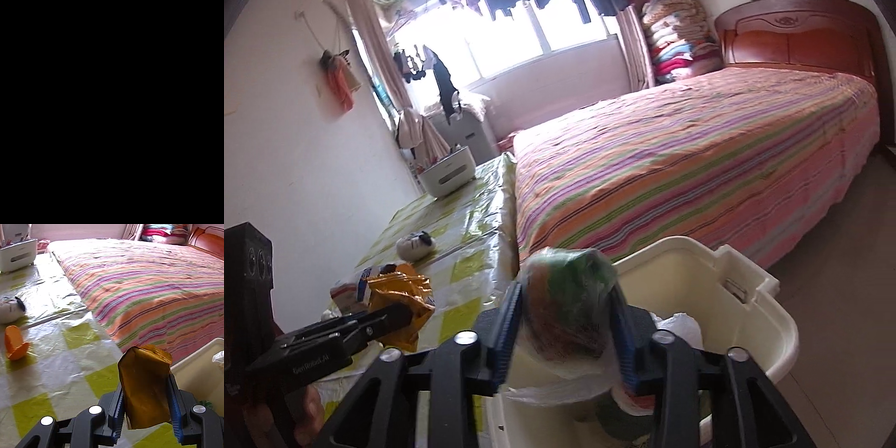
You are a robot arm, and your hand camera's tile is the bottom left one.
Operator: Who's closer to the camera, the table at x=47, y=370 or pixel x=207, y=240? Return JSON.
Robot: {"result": "table at x=47, y=370"}
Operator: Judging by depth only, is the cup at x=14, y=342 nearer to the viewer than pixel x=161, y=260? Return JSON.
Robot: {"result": true}
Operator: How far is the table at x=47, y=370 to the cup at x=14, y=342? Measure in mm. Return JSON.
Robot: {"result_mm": 70}
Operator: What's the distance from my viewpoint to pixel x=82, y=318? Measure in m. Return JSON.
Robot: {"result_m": 0.324}
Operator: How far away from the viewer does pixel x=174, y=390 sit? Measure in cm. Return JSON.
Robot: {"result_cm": 9.0}
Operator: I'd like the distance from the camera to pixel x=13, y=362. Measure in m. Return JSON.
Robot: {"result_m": 0.224}
